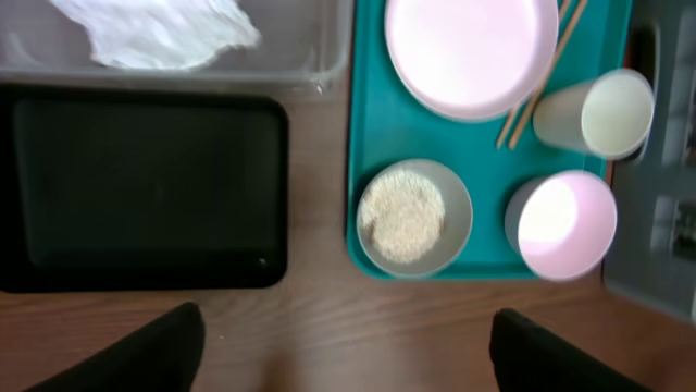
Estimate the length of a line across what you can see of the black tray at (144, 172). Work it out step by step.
Physical size ≈ 20.2 cm
Opposite edges: (144, 93), (144, 289)
Size in pixels = 289 - 93 = 196 px
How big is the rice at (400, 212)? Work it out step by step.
Physical size ≈ 9.7 cm
Opposite edges: (372, 184), (433, 245)
Size in pixels = sqrt((433 - 372)^2 + (245 - 184)^2) = 86 px
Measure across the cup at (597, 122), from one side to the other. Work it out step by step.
Physical size ≈ 7.7 cm
Opposite edges: (583, 84), (612, 159)
Size in pixels = sqrt((612 - 583)^2 + (159 - 84)^2) = 80 px
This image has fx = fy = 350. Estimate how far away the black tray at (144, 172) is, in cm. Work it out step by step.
Distance = focal length * physical size / size in pixels = 350 * 20.2 / 196 = 36.1 cm
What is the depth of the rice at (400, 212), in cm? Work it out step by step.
Distance = focal length * physical size / size in pixels = 350 * 9.7 / 86 = 39.5 cm
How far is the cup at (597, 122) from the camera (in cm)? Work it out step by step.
Distance = focal length * physical size / size in pixels = 350 * 7.7 / 80 = 33.7 cm
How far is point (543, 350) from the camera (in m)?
0.072
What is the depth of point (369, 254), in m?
0.364
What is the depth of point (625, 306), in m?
0.468
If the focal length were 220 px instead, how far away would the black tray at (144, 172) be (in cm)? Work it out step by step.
Distance = focal length * physical size / size in pixels = 220 * 20.2 / 196 = 22.7 cm
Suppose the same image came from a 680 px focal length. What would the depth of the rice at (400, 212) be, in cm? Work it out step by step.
Distance = focal length * physical size / size in pixels = 680 * 9.7 / 86 = 76.7 cm
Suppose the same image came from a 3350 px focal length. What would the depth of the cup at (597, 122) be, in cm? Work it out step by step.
Distance = focal length * physical size / size in pixels = 3350 * 7.7 / 80 = 322.4 cm
